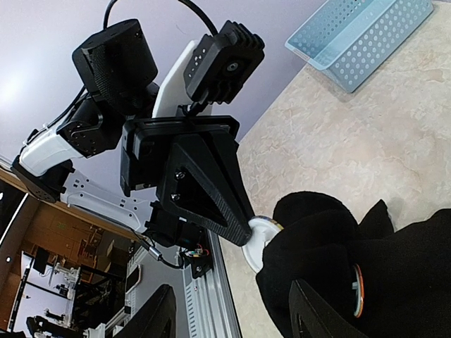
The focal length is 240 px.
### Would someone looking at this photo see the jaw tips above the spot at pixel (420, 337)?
Yes

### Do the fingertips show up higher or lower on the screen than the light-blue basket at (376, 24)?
Lower

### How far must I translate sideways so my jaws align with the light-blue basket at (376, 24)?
0.245 meters to the right

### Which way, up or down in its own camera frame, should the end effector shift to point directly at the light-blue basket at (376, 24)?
Up

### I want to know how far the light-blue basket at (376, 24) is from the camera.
0.290 meters

